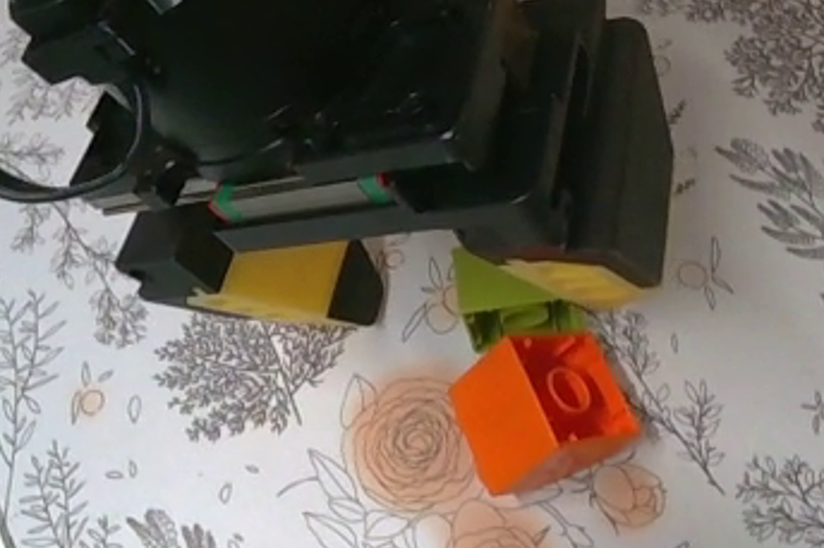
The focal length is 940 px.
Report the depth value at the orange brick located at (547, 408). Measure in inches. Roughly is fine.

9

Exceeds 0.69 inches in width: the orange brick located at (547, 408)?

yep

